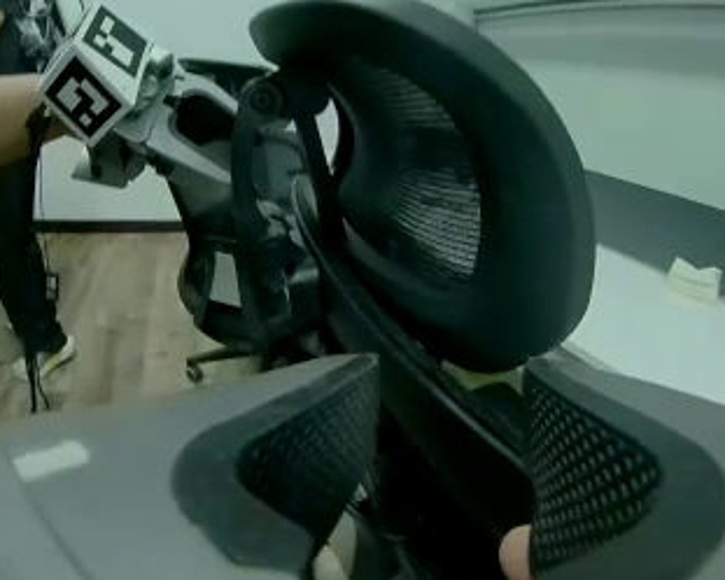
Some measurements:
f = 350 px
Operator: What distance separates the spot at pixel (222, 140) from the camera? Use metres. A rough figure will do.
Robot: I'd say 0.3 metres.
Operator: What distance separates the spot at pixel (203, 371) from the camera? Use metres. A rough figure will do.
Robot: I'd say 1.5 metres.
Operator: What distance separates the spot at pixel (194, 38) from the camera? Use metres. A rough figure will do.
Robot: I'd say 1.7 metres.
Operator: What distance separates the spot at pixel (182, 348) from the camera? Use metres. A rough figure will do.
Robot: I'd say 1.5 metres.
